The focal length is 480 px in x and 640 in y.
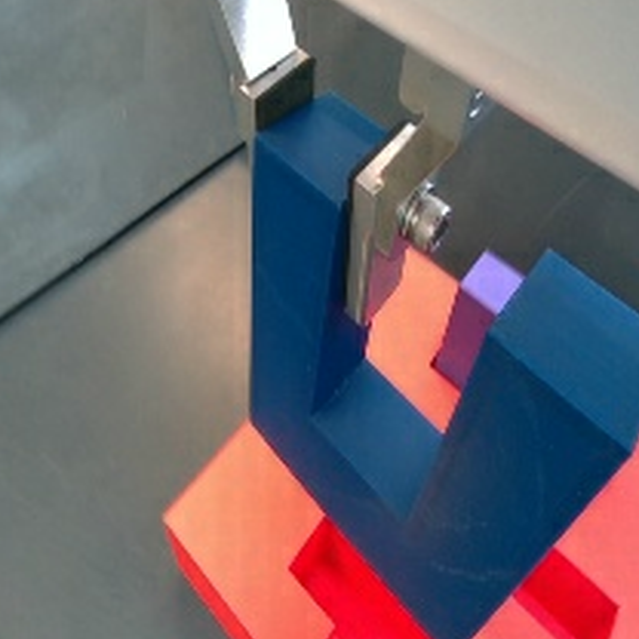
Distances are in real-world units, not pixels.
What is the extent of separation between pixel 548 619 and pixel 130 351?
1.038 feet

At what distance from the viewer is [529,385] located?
0.322ft

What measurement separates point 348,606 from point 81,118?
1.234ft

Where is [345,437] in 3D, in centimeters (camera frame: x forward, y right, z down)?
(16.1, 0.9, 3.0)

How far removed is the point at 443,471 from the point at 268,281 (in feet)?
0.22

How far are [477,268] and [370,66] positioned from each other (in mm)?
220

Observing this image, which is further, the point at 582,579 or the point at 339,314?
the point at 582,579

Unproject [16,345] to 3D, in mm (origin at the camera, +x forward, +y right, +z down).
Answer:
(365, -239, 15)

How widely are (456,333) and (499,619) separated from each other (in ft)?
0.39

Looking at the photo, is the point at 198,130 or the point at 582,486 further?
the point at 198,130

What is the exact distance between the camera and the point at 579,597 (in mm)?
257

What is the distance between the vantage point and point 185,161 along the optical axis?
47.3 cm

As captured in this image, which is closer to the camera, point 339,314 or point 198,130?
point 339,314

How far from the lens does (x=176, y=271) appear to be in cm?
41.7

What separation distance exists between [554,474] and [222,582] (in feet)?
0.59

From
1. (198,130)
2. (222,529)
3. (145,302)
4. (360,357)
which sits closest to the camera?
(360,357)

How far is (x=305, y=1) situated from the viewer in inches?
18.13

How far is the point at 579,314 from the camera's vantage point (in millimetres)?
106

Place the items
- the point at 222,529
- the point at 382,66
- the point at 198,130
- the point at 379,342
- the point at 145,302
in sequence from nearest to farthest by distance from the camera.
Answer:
1. the point at 222,529
2. the point at 379,342
3. the point at 145,302
4. the point at 382,66
5. the point at 198,130

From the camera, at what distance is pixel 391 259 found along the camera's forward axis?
12.8cm

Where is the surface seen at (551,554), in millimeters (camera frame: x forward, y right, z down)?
(259, 126, 96)

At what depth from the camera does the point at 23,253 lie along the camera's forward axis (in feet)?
1.26

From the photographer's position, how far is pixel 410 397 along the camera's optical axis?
0.984ft
